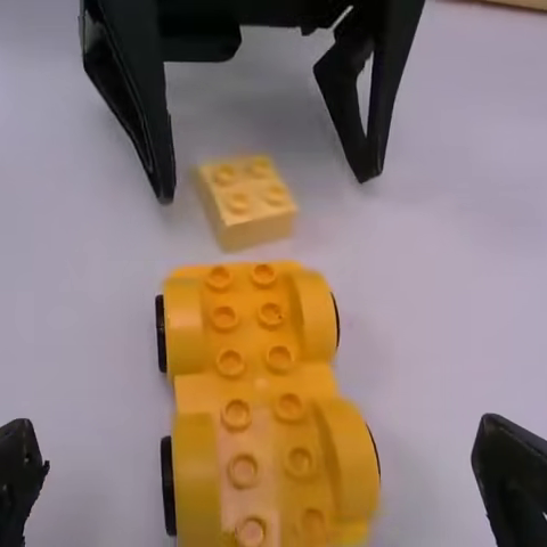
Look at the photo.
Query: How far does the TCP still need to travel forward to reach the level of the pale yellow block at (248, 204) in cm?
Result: about 11 centimetres
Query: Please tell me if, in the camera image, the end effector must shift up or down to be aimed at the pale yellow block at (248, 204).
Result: up
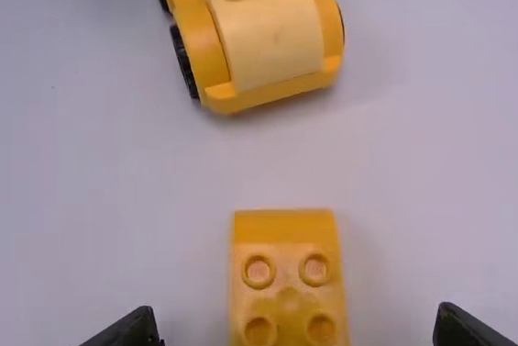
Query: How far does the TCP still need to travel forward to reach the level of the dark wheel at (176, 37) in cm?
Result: about 6 centimetres
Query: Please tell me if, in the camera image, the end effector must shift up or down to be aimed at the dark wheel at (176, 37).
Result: up
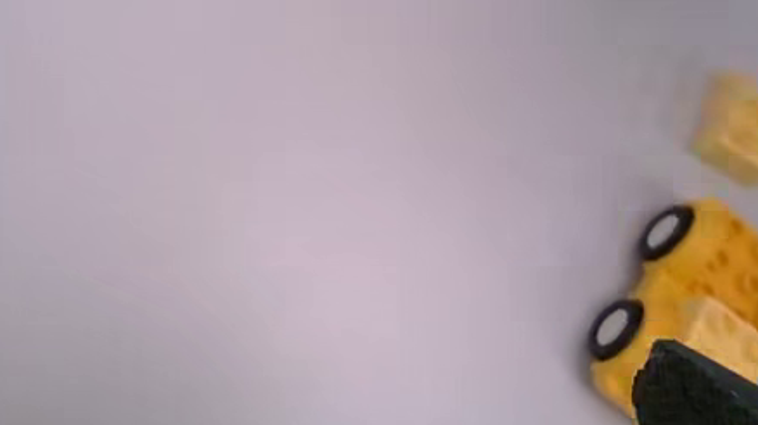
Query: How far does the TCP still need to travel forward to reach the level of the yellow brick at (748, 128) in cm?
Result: about 19 centimetres
